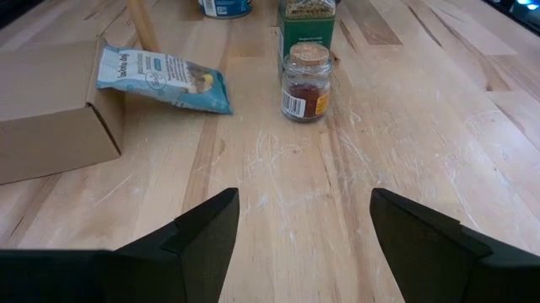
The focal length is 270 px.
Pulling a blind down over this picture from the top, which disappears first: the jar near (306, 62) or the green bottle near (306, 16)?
the green bottle
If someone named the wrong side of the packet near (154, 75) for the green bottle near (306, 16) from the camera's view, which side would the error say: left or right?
left
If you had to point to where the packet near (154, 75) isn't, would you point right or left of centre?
right
